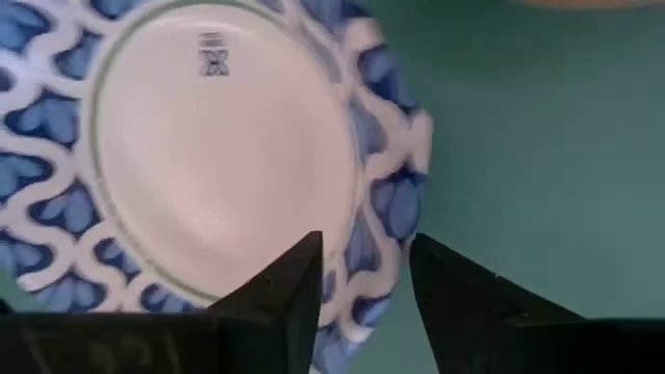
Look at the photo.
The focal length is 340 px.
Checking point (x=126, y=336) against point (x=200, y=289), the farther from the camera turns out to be point (x=200, y=289).
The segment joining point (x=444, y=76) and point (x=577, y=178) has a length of 0.065 m.
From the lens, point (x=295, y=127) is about 0.118 m away.
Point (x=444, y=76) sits 0.130 m from the camera.
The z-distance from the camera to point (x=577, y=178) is 0.129 m.
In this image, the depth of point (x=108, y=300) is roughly 0.137 m.
